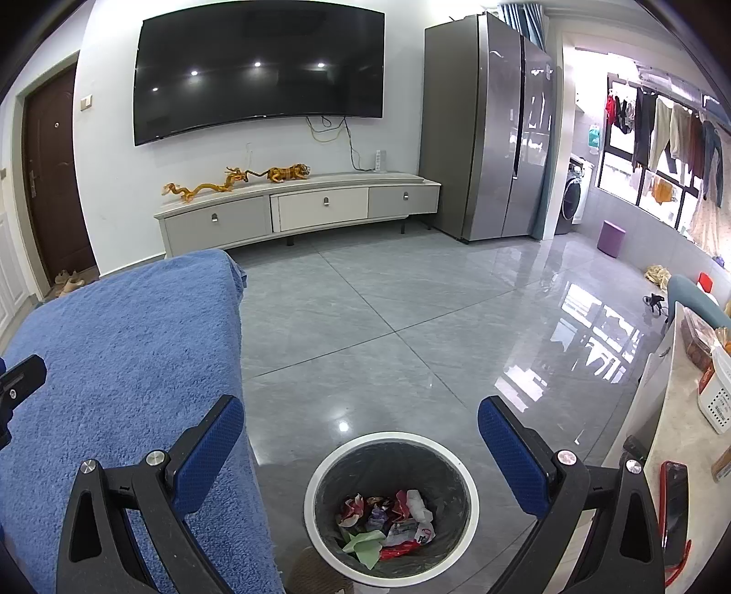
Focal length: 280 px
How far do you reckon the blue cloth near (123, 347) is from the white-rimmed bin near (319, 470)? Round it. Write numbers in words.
thirteen inches
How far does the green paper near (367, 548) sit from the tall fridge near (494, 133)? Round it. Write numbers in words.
eighty inches
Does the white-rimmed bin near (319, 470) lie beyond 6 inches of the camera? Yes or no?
yes
